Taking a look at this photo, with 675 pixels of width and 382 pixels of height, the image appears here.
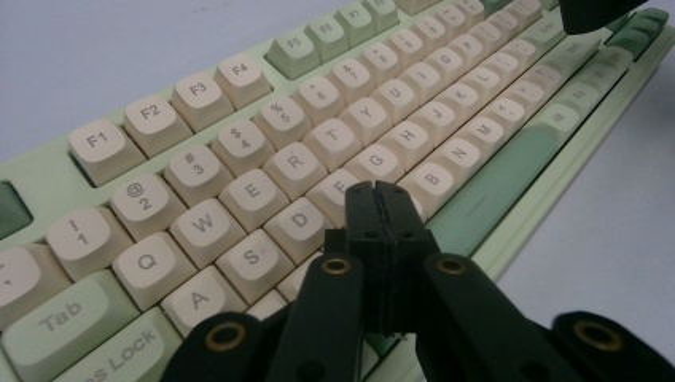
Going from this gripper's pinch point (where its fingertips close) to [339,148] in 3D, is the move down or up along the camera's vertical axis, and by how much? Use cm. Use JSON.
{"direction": "up", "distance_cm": 2.4}

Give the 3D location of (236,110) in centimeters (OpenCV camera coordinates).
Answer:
(-4.1, -3.3, 14.0)

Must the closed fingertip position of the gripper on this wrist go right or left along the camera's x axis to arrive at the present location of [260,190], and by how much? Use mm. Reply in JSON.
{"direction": "left", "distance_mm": 36}

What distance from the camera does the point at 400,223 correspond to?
7.6 cm

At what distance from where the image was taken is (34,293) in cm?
9.2

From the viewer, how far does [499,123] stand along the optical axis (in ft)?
0.49

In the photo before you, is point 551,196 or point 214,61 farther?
point 214,61

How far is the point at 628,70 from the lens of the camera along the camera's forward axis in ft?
0.62

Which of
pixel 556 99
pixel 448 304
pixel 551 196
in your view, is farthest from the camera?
pixel 556 99

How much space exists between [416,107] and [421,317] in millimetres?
106

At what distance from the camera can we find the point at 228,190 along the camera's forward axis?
116 mm

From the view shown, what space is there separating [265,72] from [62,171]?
0.08m

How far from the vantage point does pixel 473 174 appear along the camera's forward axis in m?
0.14

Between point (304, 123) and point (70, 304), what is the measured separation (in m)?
0.09

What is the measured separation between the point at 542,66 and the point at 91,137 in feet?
0.66

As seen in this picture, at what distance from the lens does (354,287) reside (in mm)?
60

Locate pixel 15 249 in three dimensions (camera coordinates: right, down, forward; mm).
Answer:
(-89, 16, 95)

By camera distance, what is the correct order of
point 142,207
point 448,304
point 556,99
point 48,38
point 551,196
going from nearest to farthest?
point 448,304
point 142,207
point 551,196
point 556,99
point 48,38

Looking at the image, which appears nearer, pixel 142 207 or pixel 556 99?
pixel 142 207

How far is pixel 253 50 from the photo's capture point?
0.15 m

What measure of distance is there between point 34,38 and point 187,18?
0.08m

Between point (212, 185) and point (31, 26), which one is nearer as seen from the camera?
point (212, 185)

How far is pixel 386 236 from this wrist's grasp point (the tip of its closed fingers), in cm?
4.1

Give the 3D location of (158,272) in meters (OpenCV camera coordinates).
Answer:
(-0.052, 0.024, 0.099)

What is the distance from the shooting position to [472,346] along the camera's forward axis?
0.05 meters

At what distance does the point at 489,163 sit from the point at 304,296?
11.3 cm

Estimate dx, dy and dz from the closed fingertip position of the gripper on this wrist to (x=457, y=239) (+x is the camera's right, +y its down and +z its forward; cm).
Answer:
(3.1, 0.9, 0.4)
